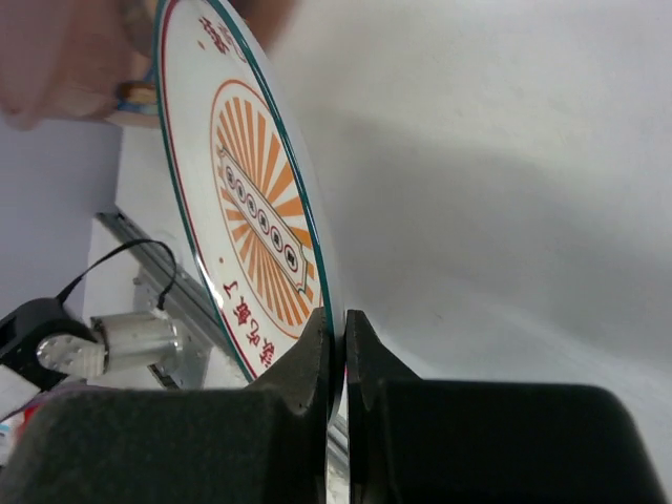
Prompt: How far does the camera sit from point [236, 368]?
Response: About 0.410m

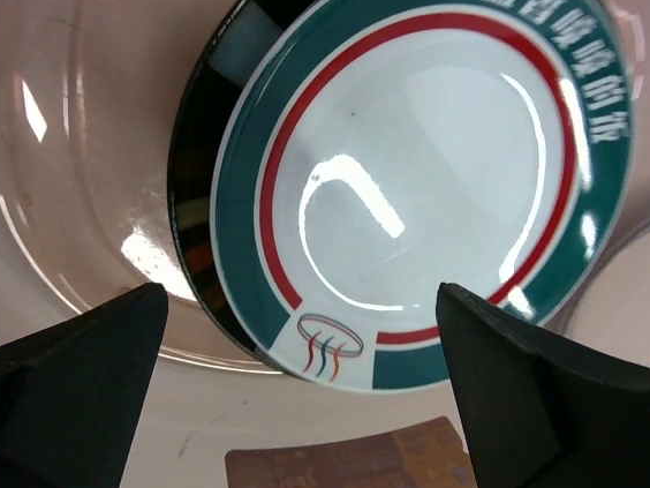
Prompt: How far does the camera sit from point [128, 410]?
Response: About 0.120m

